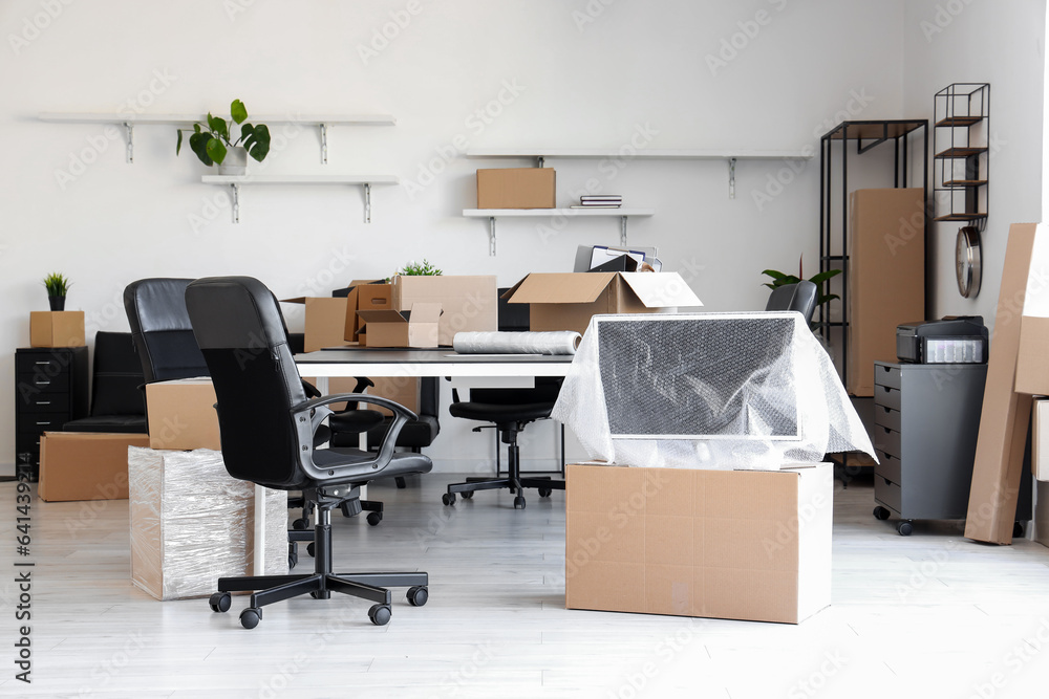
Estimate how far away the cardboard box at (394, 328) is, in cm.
341.4
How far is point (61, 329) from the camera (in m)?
4.80
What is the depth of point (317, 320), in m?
4.57
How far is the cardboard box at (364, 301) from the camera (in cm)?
382.0
